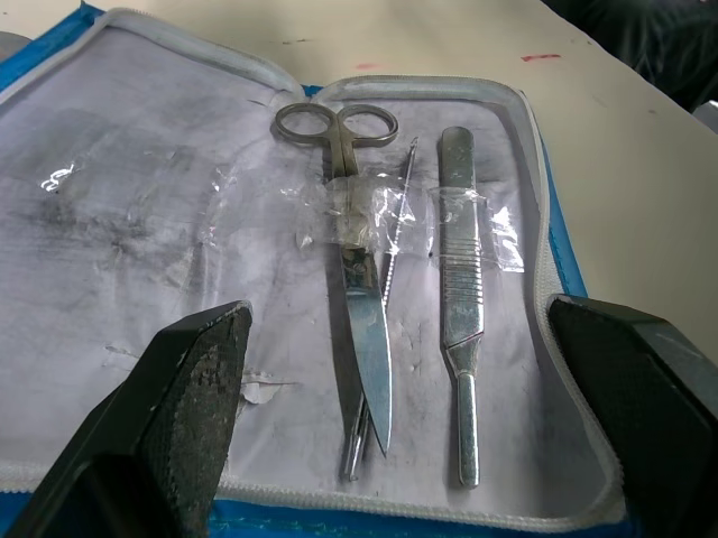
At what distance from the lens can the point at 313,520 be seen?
0.07 m

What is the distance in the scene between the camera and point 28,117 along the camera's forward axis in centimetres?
13.4

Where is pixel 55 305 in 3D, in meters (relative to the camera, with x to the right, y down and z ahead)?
(-0.067, 0.008, 0.095)

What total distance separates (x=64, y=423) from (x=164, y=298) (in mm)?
32

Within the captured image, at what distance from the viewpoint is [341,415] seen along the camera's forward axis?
88 mm

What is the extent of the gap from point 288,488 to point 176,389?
3.0 cm

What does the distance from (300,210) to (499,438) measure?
0.08m

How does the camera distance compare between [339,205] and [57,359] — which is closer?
[57,359]

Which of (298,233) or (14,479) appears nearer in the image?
(14,479)

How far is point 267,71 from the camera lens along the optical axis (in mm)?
177

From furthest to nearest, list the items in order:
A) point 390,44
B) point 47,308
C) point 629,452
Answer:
point 390,44, point 47,308, point 629,452

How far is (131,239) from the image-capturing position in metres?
0.11

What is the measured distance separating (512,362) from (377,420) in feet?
0.11

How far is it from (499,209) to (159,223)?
9.5cm

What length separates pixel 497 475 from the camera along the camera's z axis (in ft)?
0.26

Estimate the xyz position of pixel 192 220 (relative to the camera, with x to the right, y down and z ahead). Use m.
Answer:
(-0.045, -0.013, 0.118)

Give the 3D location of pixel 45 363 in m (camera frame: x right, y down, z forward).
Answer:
(-0.064, 0.019, 0.087)

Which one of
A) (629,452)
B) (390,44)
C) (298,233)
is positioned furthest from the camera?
(390,44)

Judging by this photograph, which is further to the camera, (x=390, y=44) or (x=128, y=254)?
(x=390, y=44)

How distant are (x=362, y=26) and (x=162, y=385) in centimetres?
23.6

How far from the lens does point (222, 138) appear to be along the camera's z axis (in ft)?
0.47

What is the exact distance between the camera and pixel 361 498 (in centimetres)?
7.7

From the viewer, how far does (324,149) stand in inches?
5.83
